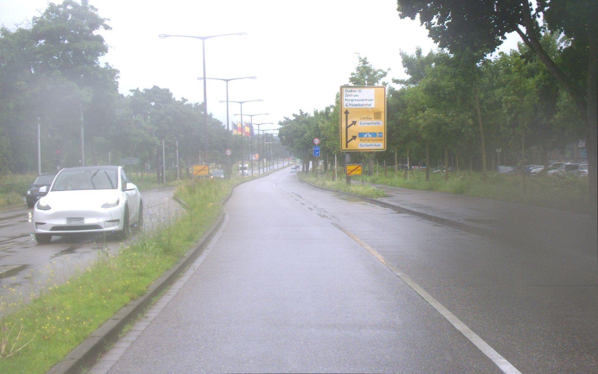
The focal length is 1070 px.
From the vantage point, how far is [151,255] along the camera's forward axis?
49.1 ft

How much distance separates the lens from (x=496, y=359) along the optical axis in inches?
338

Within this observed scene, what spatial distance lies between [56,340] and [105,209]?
14.2 meters

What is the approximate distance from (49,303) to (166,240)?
19.0 feet

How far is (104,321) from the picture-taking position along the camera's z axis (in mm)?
9363

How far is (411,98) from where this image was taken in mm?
71207

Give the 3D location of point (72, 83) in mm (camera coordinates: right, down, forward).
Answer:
(-13664, -6051, 64987)

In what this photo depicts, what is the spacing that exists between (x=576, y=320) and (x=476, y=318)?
3.34ft

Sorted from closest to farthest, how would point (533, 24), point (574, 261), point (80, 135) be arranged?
point (574, 261)
point (533, 24)
point (80, 135)

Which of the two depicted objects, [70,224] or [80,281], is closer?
[80,281]

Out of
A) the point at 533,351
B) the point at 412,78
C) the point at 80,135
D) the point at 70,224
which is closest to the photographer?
the point at 533,351

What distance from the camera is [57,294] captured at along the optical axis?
9.65 m

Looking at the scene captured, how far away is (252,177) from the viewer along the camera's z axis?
208ft

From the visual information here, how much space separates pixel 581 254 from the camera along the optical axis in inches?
685

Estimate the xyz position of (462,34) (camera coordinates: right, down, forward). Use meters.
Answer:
(4.93, -4.43, 31.88)

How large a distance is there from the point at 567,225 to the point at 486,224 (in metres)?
2.05

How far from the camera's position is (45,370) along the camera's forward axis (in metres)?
7.14

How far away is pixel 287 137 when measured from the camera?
229 feet

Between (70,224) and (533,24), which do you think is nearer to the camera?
(70,224)

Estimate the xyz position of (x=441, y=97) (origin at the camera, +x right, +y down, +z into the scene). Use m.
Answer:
(8.06, -4.78, 59.55)

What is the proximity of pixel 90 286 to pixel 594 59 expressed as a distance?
82.5ft

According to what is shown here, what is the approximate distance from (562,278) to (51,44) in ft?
181

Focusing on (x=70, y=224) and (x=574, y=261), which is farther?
(x=70, y=224)
